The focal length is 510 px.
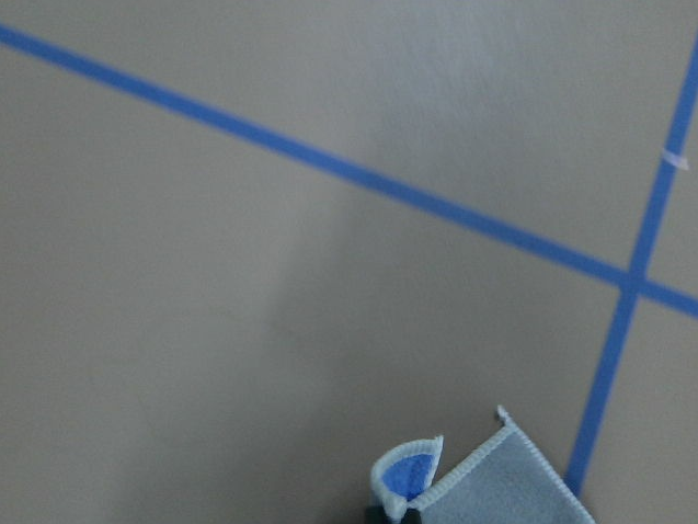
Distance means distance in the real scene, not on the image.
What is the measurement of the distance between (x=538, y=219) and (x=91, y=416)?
0.834ft

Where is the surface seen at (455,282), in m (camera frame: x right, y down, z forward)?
(0.056, 0.011, 0.269)

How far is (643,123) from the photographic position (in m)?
0.282

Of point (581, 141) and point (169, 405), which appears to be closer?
point (169, 405)

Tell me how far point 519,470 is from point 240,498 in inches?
5.51

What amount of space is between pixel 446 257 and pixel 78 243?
0.638 feet

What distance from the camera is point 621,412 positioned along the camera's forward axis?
0.263 m

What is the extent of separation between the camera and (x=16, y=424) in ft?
0.837

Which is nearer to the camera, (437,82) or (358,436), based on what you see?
(358,436)

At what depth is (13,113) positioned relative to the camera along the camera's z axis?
0.897 feet

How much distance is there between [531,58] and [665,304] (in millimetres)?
153

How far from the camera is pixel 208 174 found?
0.894ft

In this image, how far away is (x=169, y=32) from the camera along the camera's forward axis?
0.281m

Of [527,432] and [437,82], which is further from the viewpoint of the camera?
[437,82]

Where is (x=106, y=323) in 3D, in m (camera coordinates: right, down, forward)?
(-0.125, 0.032, 0.262)

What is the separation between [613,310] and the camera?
0.269 meters

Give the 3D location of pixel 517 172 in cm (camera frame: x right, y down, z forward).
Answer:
(9.2, -4.9, 27.7)

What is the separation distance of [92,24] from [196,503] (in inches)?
10.31

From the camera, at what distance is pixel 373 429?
0.259m

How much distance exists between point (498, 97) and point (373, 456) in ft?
0.671

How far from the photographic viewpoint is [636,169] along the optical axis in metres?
0.279
